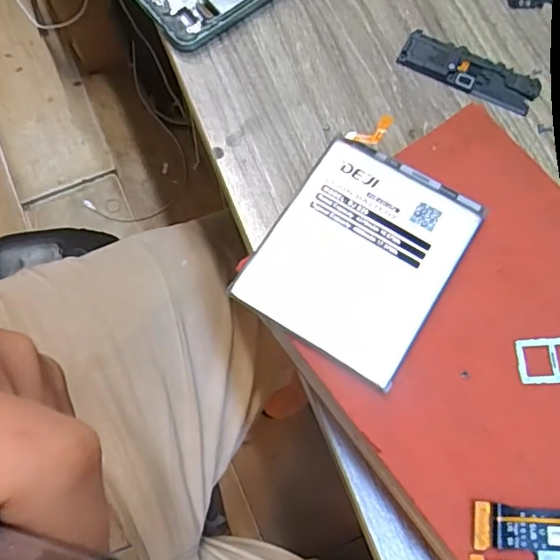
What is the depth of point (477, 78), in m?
0.26
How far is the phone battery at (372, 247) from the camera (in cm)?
18.9
